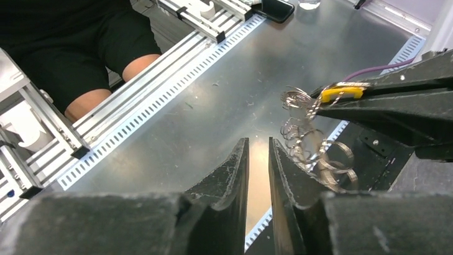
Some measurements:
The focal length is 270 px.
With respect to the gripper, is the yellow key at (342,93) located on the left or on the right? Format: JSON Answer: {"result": "right"}
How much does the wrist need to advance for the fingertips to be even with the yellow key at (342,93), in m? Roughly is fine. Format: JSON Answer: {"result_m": 0.02}
